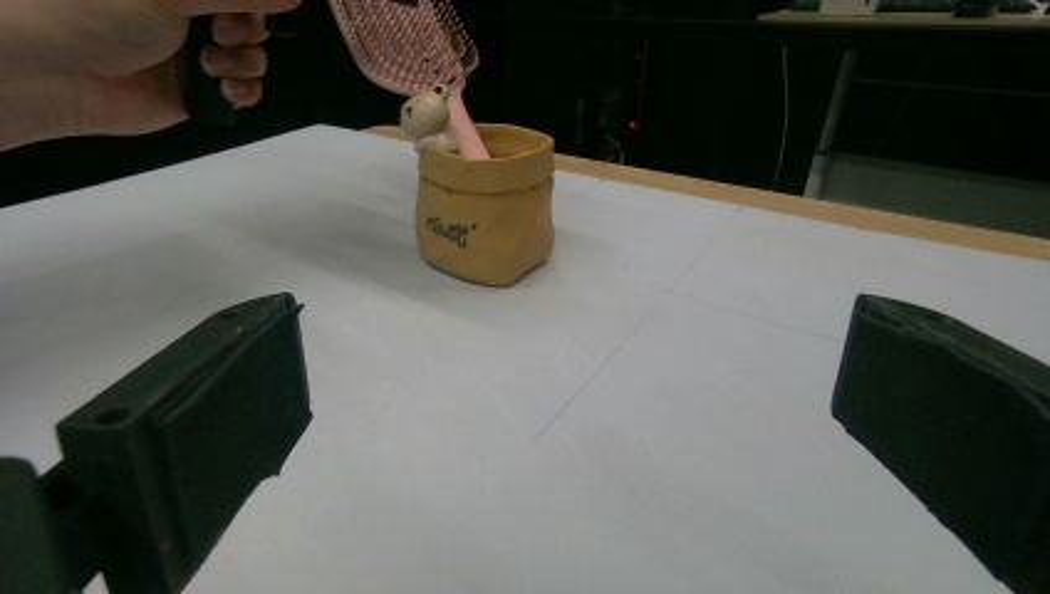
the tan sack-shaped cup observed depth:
0.289 m
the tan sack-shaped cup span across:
0.078 m
